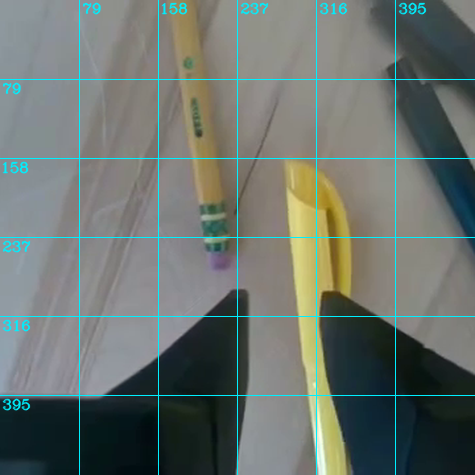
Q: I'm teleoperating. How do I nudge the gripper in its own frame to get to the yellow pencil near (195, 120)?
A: left 2.4 centimetres / up 4.5 centimetres / forward 2.7 centimetres
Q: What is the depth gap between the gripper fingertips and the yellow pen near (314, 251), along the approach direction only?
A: 1.0 centimetres
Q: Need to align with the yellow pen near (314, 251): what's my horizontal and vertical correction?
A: right 0.8 centimetres / up 1.2 centimetres
